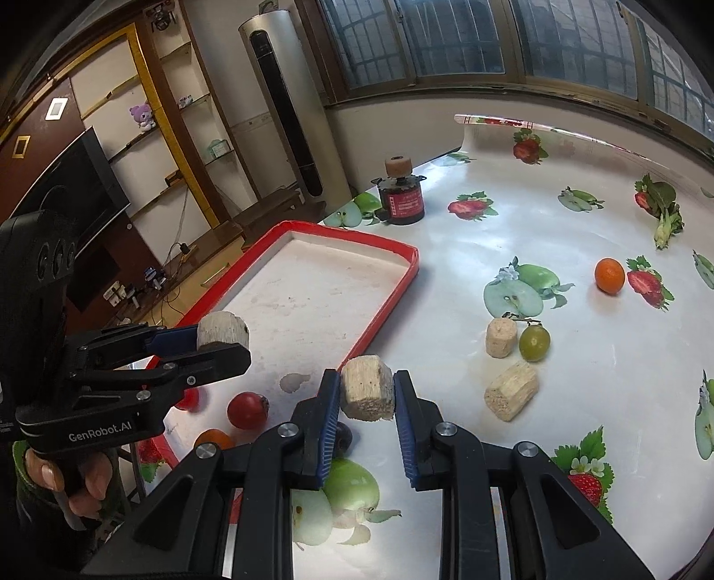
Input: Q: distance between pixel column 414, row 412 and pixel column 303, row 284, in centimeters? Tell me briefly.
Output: That's roughly 23.9 centimetres.
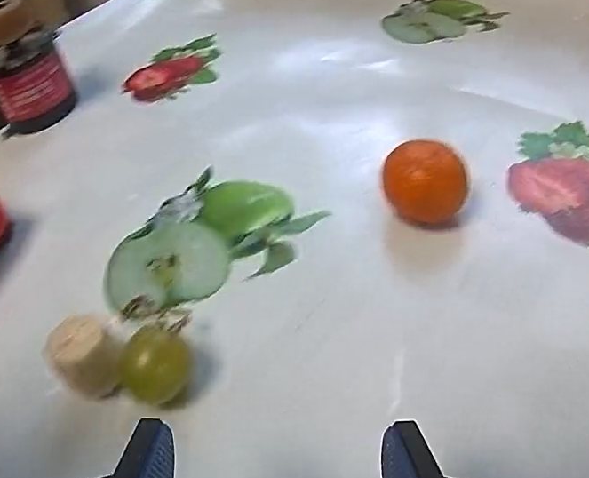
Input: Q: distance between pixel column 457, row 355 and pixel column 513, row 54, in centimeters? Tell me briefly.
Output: That's roughly 23.4 centimetres.
